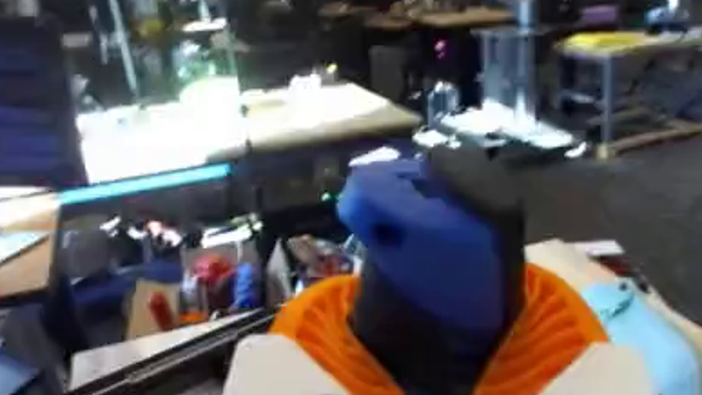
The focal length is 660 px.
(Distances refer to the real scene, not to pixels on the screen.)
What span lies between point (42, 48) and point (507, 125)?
2999mm

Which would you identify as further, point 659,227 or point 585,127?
point 585,127

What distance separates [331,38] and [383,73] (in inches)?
18.56

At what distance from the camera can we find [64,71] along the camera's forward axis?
1415 mm

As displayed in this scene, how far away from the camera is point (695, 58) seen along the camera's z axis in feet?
12.733

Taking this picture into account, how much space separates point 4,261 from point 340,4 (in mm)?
3362

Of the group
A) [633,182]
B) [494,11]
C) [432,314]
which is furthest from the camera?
[494,11]

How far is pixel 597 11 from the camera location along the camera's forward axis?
12.768ft

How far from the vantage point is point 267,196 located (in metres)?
2.537

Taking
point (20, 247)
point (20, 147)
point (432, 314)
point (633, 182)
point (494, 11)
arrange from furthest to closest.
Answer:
1. point (494, 11)
2. point (633, 182)
3. point (20, 247)
4. point (20, 147)
5. point (432, 314)

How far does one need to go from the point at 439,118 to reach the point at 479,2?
30.21 inches

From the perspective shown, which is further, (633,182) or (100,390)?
(633,182)

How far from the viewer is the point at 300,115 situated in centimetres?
277.3

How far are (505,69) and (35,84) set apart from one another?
9.500ft

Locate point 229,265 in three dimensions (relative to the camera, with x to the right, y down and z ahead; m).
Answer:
(-0.230, 0.132, 1.300)

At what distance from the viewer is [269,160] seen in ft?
8.232

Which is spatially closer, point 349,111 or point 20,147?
point 20,147

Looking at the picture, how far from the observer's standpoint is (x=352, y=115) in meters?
2.724

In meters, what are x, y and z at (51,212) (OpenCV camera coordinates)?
(-0.798, 0.044, 1.878)

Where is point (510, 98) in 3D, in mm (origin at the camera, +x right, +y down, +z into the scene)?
(948, -587, 3892)

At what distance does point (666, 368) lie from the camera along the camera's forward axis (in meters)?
0.637

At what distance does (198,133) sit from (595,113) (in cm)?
246.4

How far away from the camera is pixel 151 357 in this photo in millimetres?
317
